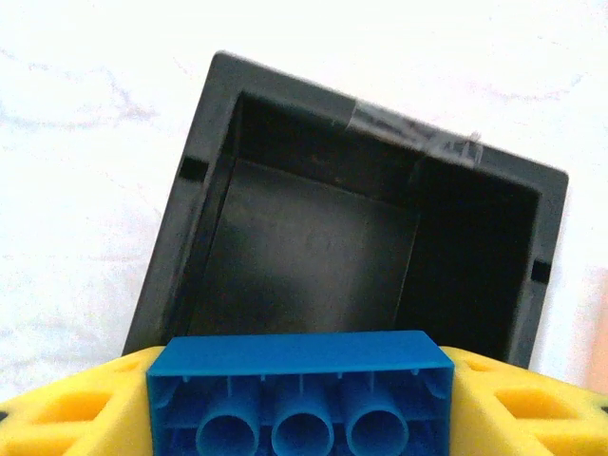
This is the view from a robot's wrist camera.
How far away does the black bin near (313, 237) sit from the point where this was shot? 18.5 cm
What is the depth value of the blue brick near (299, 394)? 7.4 cm
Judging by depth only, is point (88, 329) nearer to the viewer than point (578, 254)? yes
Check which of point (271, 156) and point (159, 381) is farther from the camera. point (271, 156)
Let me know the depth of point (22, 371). 16.0 cm
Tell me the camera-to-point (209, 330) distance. 17.2 cm
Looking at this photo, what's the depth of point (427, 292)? 16.4 cm
